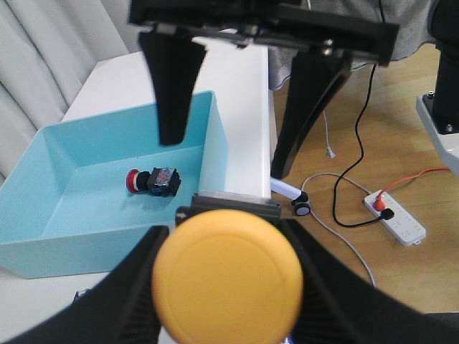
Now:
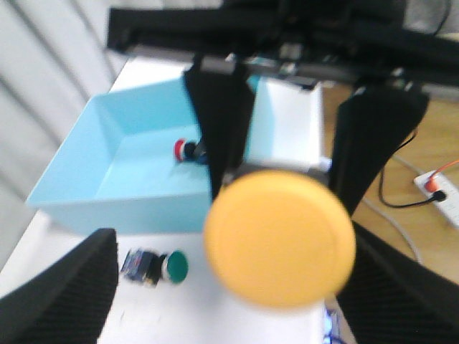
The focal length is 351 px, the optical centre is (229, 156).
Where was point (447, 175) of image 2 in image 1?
[393, 193]
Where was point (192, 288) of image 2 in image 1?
hidden
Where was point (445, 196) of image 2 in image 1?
[392, 213]
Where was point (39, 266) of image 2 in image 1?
out of view
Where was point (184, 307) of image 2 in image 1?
out of view
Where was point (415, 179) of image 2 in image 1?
[364, 199]
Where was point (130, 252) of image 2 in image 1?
[78, 295]
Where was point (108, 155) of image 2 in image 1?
[58, 188]
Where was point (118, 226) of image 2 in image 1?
[66, 266]
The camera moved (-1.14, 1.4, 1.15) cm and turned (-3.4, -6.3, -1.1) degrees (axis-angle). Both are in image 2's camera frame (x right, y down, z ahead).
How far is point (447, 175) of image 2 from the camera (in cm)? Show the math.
In image 1: (393, 193)
Lens distortion: small
Corrected for the turn = (393, 193) rotated by (3.4, 6.3, 1.1) degrees = (441, 177)
Shift in x = 441 - 447 = -6 px, too small to triangulate
Depth by eye ≈ 127.3 cm
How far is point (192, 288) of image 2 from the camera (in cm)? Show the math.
In image 1: hidden, so can't triangulate
Depth by eye ≈ 41.7 cm
